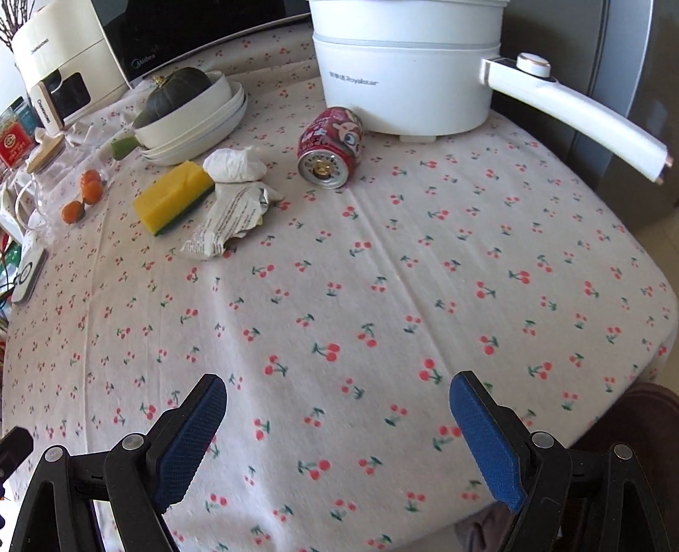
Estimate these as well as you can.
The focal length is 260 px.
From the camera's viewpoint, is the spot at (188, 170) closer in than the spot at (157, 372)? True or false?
False
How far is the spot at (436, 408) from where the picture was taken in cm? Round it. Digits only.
16
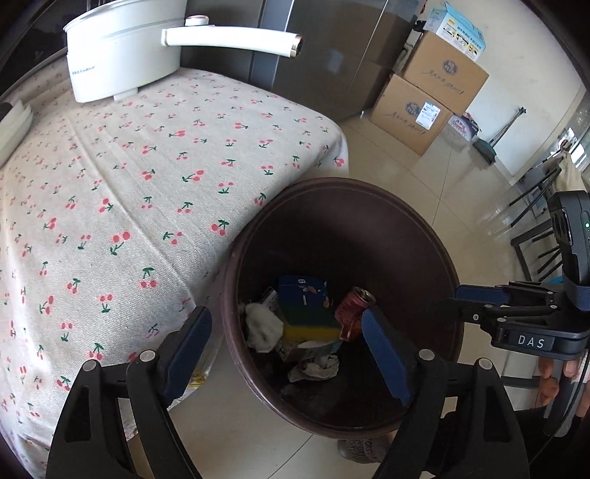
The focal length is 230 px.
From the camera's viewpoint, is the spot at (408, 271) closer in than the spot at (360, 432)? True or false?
False
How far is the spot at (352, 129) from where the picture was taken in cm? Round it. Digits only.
86
